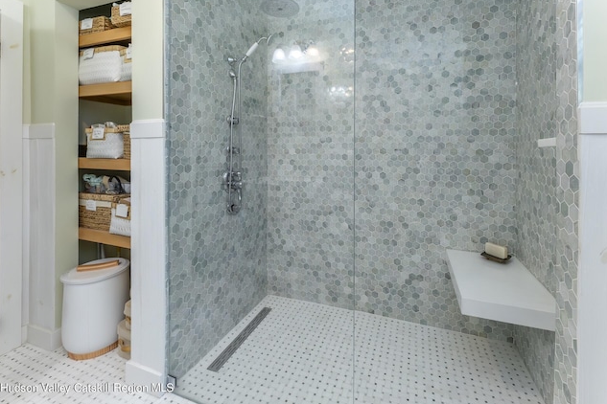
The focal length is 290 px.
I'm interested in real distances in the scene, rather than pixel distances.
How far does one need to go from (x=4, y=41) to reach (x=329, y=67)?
1864 millimetres

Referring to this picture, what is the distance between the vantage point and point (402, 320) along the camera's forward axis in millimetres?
2094

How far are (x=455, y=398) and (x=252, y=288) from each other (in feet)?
4.44

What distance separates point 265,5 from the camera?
1.92 m

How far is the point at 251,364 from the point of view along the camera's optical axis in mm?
1639

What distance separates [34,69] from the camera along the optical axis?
1.75 meters

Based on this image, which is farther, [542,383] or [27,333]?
[27,333]

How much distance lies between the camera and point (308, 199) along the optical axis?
2.11 metres

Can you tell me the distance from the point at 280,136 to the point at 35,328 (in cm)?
197

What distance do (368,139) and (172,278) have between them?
61.0 inches

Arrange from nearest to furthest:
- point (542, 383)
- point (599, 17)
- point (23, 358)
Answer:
point (599, 17)
point (542, 383)
point (23, 358)

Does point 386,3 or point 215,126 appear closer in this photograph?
point 215,126

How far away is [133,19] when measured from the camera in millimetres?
1424

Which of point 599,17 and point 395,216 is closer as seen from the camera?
point 599,17

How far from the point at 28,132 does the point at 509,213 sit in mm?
3004

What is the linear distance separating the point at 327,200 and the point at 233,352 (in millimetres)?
1136

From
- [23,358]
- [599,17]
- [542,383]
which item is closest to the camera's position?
[599,17]

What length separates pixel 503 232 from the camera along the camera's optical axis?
1846 mm

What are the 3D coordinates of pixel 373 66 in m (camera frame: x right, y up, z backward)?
(0.50, 0.96, -2.05)

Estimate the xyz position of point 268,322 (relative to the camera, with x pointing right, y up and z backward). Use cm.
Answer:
(-24, -83, -202)

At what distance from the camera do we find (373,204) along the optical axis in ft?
6.99

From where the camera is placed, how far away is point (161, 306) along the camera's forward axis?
1.44m

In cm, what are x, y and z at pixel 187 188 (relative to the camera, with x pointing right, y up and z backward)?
(-61, 7, -153)
